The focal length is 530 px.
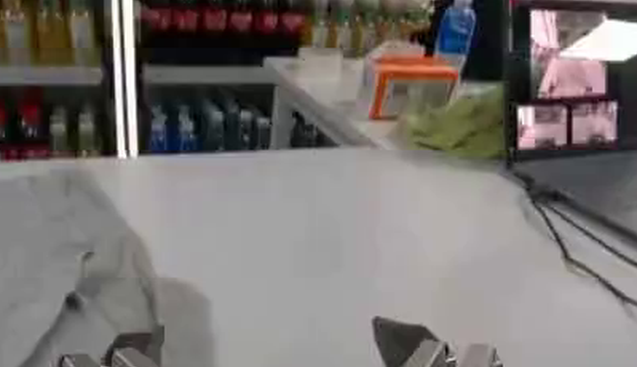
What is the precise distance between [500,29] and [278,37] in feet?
1.79

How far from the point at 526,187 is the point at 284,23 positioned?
90.1 centimetres

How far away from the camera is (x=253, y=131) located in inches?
58.91

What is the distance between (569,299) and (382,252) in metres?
0.17

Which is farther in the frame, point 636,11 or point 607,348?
point 636,11

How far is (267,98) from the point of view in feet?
5.27

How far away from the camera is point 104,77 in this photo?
1.25 meters

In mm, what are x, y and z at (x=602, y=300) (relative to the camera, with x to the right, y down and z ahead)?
(255, 107, 498)

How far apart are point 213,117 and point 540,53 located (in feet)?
2.90

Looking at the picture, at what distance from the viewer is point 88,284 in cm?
40.4

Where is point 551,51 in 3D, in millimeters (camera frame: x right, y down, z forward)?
(323, -183, 793)

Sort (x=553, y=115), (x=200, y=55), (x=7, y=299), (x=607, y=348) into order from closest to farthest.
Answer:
(x=7, y=299) < (x=607, y=348) < (x=553, y=115) < (x=200, y=55)

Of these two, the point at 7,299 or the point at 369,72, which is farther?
the point at 369,72

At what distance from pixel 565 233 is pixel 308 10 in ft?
3.38

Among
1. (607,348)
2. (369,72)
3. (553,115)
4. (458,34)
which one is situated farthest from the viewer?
(458,34)

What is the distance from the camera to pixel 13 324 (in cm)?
34.8

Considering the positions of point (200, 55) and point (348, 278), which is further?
point (200, 55)

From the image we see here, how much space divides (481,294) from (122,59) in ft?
3.27

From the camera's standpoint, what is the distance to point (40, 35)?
120.8 cm

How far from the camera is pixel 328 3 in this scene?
57.51 inches

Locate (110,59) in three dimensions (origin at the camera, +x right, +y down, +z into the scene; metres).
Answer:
(-0.480, -0.286, 1.196)

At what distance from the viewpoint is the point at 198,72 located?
1.35 m

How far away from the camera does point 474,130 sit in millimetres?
811
